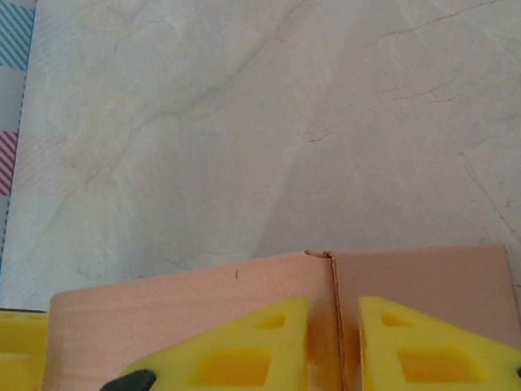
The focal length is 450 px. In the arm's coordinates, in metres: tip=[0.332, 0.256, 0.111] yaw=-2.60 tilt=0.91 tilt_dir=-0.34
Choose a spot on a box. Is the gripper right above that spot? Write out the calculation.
Box: at (427, 277)
Going straight down, the gripper lands at: (334, 321)
Offset right in the picture ≈ 0.001 m
Offset up in the picture ≈ 0.006 m
Picture right, in the arm's axes = (cos(yaw), sin(yaw)) = (cos(-2.60), sin(-2.60)) = (-0.857, -0.516)
Picture up, in the arm's axes = (-sin(yaw), cos(yaw)) = (0.516, -0.857)
Move = offset right × picture right + offset up × picture up = 0.001 × (-0.857, -0.516) + 0.006 × (0.516, -0.857) = (0.002, -0.006) m
Goal = tip + move = (0.332, 0.256) + (0.002, -0.006) = (0.334, 0.250) m
Length of the move = √(0.002² + (-0.006)²) = 0.006 m
Lined up (within 0.02 m)? 0.006 < 0.02, so yes
